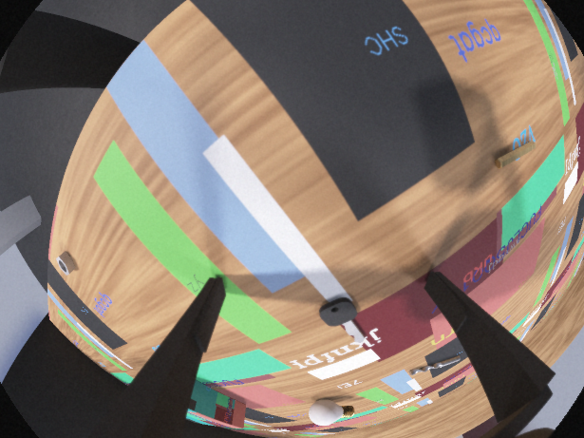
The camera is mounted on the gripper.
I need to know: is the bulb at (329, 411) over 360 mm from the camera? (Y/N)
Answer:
N
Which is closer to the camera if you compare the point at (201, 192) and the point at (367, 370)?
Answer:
the point at (201, 192)
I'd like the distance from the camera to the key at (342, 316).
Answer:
101 mm
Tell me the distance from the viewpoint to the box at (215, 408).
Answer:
149 mm
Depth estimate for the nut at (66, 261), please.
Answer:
87 mm
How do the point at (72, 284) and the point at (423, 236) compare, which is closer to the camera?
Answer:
the point at (423, 236)
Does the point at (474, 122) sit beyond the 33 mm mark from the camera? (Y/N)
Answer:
Y
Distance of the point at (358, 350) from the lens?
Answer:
124 mm
